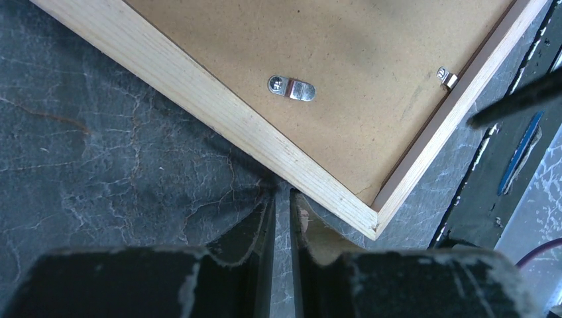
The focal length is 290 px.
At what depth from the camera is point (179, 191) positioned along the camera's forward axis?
129 millimetres

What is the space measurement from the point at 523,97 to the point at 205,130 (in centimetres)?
11.5

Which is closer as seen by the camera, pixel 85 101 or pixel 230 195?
pixel 85 101

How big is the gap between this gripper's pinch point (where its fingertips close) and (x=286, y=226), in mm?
26

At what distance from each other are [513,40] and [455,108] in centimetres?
6.0

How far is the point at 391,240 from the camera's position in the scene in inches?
8.72

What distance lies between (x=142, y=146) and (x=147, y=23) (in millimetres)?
48

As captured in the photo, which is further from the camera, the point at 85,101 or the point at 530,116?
the point at 530,116

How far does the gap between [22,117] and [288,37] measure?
0.327 ft

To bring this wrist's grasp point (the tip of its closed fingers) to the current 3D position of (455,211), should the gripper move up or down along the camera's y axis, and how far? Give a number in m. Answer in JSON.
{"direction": "down", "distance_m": 0.027}

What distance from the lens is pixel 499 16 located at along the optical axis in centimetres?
17.7

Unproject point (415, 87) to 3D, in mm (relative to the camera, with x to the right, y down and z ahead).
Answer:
(75, -42, 164)

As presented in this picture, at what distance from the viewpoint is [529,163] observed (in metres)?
0.287

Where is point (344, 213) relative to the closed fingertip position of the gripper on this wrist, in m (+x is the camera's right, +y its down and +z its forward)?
(0.034, 0.011, 0.006)

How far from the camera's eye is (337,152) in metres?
0.152

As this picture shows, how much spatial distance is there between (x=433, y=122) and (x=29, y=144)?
196 millimetres

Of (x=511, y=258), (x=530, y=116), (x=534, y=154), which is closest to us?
(x=530, y=116)

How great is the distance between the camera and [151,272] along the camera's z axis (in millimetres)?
32

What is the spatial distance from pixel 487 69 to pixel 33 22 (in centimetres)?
22.3

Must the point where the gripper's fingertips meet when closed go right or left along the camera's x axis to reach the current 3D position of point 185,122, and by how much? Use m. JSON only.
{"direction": "left", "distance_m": 0.040}

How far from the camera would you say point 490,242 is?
302mm

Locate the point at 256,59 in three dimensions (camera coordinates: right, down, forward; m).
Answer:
(-0.012, -0.041, 0.116)

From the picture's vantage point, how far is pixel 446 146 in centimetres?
21.6

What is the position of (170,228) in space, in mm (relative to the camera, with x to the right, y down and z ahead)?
(-53, 32, 132)

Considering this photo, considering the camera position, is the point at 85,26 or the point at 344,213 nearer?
the point at 85,26

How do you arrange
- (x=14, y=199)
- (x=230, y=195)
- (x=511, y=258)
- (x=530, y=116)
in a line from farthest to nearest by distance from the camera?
(x=511, y=258), (x=530, y=116), (x=230, y=195), (x=14, y=199)

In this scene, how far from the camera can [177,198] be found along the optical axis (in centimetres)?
12.9
